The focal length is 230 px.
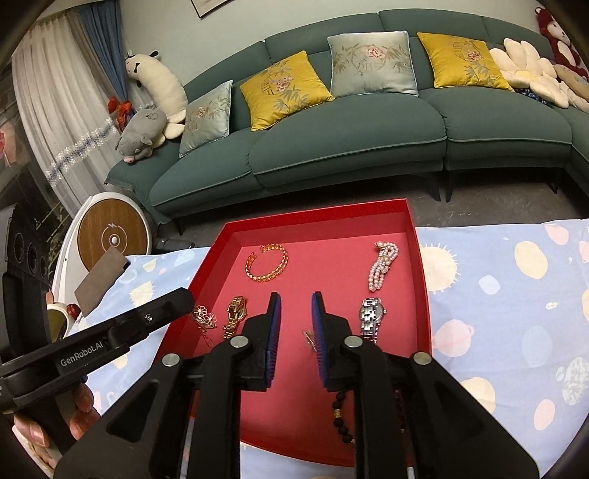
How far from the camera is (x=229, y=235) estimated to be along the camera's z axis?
1.013ft

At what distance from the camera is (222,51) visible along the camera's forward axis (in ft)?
3.623

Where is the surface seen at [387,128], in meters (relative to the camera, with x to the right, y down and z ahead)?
(0.283, -0.340, 0.595)

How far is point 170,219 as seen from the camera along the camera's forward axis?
3.903 feet

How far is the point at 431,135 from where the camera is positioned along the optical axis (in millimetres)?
549

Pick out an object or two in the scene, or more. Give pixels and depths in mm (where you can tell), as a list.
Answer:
- silver chain (204, 318)
- red tray (423, 295): 142 mm
- green sofa (350, 129): 645 mm
- blue patterned cloth (497, 295)

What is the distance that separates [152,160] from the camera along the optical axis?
1.099 meters

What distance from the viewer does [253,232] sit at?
0.304 metres

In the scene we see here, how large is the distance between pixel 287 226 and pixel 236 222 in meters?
0.073

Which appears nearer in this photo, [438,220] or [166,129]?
[438,220]

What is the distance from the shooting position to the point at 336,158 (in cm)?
68.1

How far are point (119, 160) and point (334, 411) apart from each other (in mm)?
1752

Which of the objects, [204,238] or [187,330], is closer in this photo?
[187,330]

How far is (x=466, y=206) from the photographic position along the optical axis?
2.268 ft

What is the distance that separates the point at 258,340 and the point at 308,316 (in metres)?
0.144

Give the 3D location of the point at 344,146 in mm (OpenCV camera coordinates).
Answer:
(153, -287, 654)

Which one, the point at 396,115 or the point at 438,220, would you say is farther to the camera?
the point at 438,220

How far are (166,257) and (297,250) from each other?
0.895 ft
